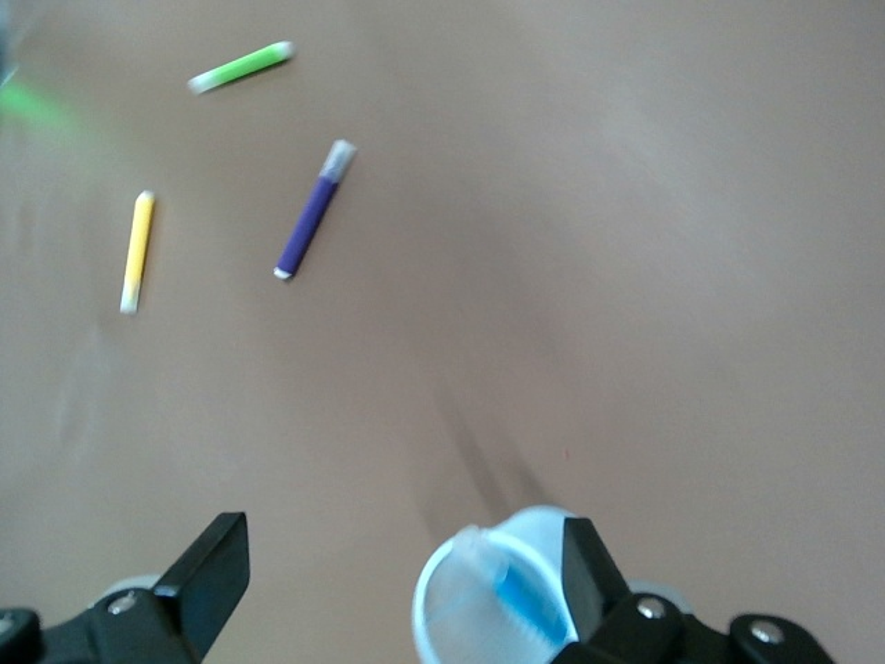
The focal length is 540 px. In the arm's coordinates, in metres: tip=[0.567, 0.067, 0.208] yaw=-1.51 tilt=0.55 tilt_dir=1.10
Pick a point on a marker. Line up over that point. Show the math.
Marker: pixel (342, 151)
Spot straight below the gripper: (577, 465)
Error right in the picture ≈ -0.188 m
Error up in the picture ≈ 0.263 m
Picture right, in the arm's axes = (cos(yaw), sin(yaw)) = (cos(-1.51), sin(-1.51)) = (0.061, -0.998)
Picture up, in the arm's axes = (-sin(yaw), cos(yaw)) = (0.998, 0.061)
Move = error right × picture right + error up × picture up = -0.188 × (0.061, -0.998) + 0.263 × (0.998, 0.061) = (0.251, 0.204) m
Goal = tip + move = (0.567, 0.067) + (0.251, 0.204) = (0.818, 0.271) m
Distance to move = √(0.251² + 0.204²) = 0.323 m
Lined up before moving (within 0.02 m)? 0.323 ≥ 0.02, so no
